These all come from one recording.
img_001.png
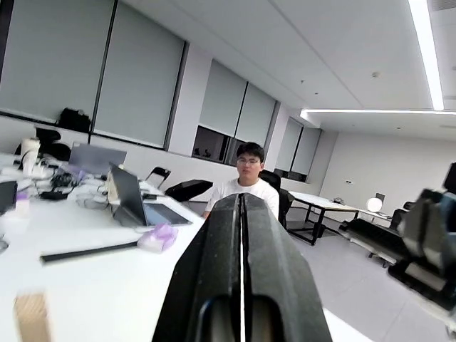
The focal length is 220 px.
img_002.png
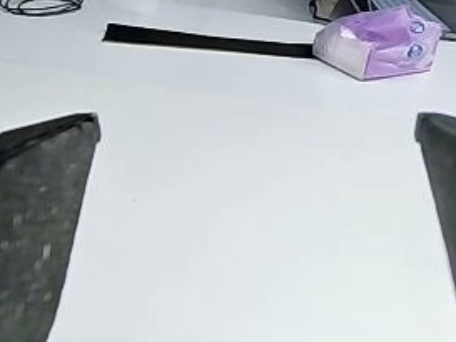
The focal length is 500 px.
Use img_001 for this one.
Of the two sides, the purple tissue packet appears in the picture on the left.
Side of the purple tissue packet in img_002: right.
